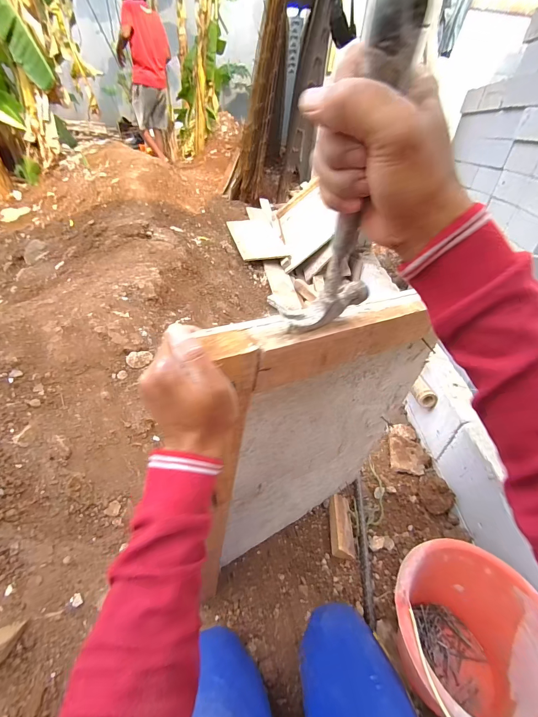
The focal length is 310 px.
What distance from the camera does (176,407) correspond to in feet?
0.85

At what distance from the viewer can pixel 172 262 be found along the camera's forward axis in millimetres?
1490

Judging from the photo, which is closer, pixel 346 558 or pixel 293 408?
pixel 293 408

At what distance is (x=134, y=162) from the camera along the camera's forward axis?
92.21 inches

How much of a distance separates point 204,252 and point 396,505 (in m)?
1.54

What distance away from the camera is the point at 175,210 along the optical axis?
2.12 m

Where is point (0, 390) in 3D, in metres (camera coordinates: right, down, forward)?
(-0.679, 0.082, 0.793)

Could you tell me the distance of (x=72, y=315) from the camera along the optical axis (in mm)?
1033

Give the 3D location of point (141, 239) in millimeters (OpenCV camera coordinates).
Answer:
(-639, -597, 1577)

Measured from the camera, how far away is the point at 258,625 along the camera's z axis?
2.252 ft

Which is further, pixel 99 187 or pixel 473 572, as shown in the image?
pixel 99 187

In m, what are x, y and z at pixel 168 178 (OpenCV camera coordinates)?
(-0.772, -1.393, 2.419)

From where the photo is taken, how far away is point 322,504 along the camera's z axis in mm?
913

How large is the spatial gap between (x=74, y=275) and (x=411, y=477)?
1557 mm

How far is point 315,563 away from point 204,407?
74.1 cm

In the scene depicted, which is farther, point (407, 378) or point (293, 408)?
point (407, 378)

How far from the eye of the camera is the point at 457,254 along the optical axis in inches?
8.18

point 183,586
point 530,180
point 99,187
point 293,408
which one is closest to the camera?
point 183,586

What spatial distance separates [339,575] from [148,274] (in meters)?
1.24

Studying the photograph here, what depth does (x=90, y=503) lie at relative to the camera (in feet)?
2.42

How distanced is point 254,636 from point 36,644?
40.5 cm

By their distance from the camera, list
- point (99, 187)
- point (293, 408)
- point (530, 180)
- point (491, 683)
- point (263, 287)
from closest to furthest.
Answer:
1. point (293, 408)
2. point (491, 683)
3. point (530, 180)
4. point (263, 287)
5. point (99, 187)

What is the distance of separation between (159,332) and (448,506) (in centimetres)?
106.3
